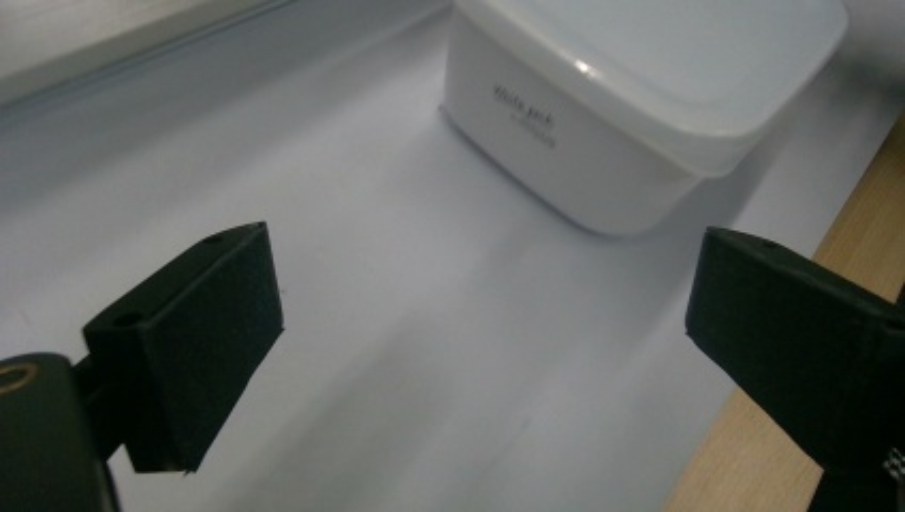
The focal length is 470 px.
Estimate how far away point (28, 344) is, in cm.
13.2
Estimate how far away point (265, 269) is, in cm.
9.1
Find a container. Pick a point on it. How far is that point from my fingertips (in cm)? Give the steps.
Where the fingertips would meet: pixel (493, 264), depth ≈ 11.2 cm
Container: pixel (617, 97), depth ≈ 12.9 cm
Forward = object depth - fingertip depth = 12.9 - 11.2 = 1.7 cm
Right of the fingertips ≈ 3.6 cm
Down from the fingertips ≈ -4.6 cm
Straight-line distance = √(forward² + right² + down²) = √(1.7² + 3.6² + (-4.6)²) = 6.1 cm
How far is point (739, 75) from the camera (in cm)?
13.7
